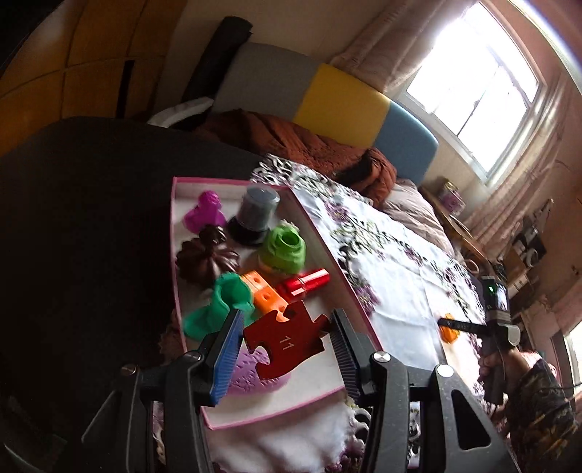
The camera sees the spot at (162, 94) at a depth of 96.4 cm.
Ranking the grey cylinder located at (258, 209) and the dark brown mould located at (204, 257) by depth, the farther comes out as the grey cylinder.
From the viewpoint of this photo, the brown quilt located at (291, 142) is 72.3 cm away.
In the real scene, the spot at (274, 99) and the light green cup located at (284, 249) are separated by 88.4 cm, point to point.
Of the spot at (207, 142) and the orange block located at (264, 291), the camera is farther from the spot at (207, 142).
